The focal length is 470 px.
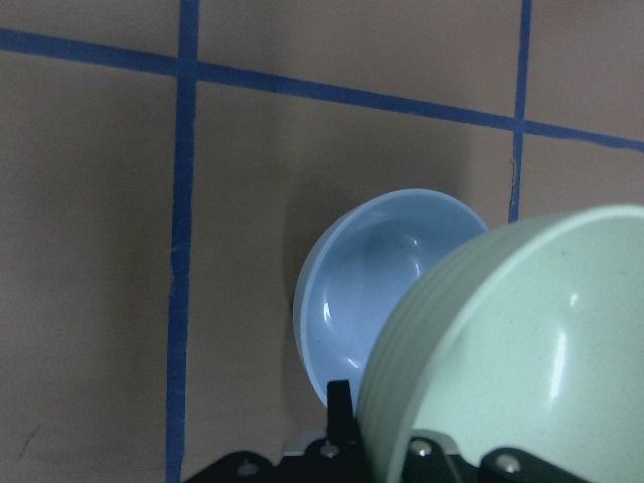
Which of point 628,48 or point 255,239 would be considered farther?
point 628,48

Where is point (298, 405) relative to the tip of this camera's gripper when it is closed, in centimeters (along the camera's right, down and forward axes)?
(-2.9, 4.2, 12.8)

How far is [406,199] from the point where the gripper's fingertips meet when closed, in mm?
124

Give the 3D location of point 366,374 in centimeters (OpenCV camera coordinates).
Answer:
(1.1, 3.4, 12.2)

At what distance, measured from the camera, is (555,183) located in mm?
370

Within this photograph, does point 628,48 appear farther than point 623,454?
Yes

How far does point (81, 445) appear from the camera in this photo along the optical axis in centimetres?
23.7

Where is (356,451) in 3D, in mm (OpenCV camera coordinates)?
(8, 52, 116)

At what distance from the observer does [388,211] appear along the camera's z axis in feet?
0.850

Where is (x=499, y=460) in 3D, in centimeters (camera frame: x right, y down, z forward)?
(4.0, 4.9, 10.6)

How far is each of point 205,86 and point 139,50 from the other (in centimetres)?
3.6

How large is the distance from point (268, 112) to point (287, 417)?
0.182m

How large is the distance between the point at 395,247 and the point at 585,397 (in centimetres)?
14.6

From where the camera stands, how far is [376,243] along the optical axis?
0.283 meters

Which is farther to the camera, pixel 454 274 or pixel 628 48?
pixel 628 48

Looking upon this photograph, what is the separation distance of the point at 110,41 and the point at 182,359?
168mm

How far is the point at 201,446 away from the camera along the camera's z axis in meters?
0.264

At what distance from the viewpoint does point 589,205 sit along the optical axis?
15.29 inches

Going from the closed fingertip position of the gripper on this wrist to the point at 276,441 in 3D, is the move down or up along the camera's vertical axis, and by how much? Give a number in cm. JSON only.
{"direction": "down", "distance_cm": 6.3}

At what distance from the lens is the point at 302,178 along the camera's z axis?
0.277 meters

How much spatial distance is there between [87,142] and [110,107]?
21 millimetres

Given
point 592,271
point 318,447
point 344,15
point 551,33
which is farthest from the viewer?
point 551,33

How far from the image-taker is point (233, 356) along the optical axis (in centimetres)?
26.8

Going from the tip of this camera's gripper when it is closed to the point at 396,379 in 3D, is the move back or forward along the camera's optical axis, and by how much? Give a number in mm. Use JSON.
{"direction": "back", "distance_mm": 55}

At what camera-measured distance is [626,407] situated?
0.527 feet

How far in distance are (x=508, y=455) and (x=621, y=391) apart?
80 millimetres

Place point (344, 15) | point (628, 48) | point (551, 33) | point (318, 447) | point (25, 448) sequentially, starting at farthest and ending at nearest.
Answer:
point (628, 48), point (551, 33), point (344, 15), point (25, 448), point (318, 447)
